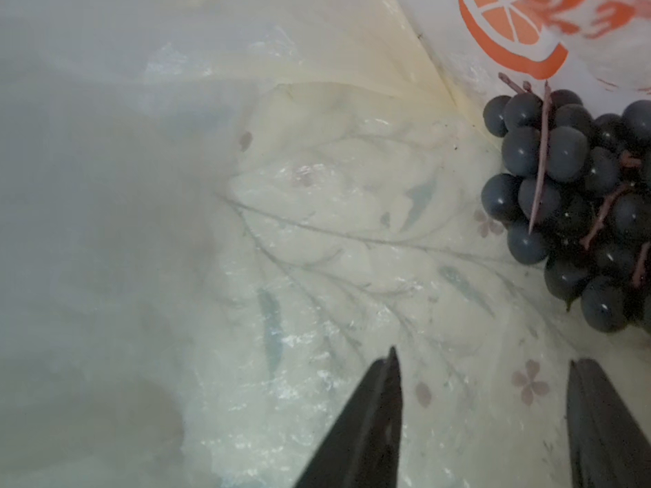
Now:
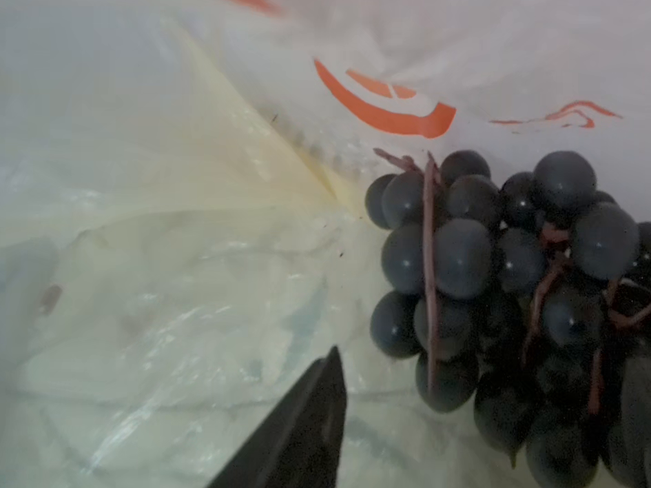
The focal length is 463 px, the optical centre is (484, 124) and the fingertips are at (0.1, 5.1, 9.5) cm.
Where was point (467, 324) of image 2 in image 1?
[556, 204]
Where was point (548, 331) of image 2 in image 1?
[614, 222]
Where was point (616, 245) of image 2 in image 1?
out of view
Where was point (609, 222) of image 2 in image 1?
out of view
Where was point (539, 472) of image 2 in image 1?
[589, 314]
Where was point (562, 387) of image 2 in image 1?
[613, 266]
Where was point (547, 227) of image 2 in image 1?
[625, 153]
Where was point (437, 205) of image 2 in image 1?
[549, 116]
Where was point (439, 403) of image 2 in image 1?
[522, 257]
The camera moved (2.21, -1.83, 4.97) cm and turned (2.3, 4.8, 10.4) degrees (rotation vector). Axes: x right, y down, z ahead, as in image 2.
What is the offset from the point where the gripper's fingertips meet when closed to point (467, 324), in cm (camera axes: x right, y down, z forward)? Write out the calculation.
In image 1: (556, 204)
Lens distortion: small
Without the rotation = (556, 204) rotated by (-2.3, -4.8, -10.4) degrees = (532, 211)
Shift in y = 211 − 324 = -113 px
Pixels from centre = 211 − 124 = 87 px
Depth = (focal length × move down − pixels from centre × move ahead) ÷ shift = (463 × (-1.83) − 87 × 4.97) ÷ (-113) = (-847.29 − 432.39) ÷ (-113) = -1279.68 ÷ (-113) = 11.3 cm
Right of the camera ≈ -0.4 cm
Down from the camera ≈ 4.6 cm
From the fingertips = (right, down, depth) − fingertips = (-0.4, 4.6, 11.3) − (0.1, 5.1, 9.5) = (-0.5, -0.5, 1.8) cm
Would the fingertips close on that exact spot? no
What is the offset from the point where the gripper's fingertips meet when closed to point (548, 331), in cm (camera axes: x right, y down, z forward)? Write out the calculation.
In image 1: (614, 222)
Lens distortion: small
Without the rotation = (614, 222) rotated by (-2.3, -4.8, -10.4) degrees = (591, 218)
Shift in y = 218 − 331 = -113 px
Pixels from centre = 218 − 124 = 94 px
Depth = (focal length × move down − pixels from centre × move ahead) ÷ shift = (463 × (-1.83) − 94 × 4.97) ÷ (-113) = (-847.29 − 467.18) ÷ (-113) = -1314.47 ÷ (-113) = 11.6 cm
Right of the camera ≈ 1.6 cm
Down from the camera ≈ 4.8 cm
From the fingertips = (right, down, depth) − fingertips = (1.6, 4.8, 11.6) − (0.1, 5.1, 9.5) = (1.5, -0.3, 2.1) cm
Would the fingertips close on that exact spot? no
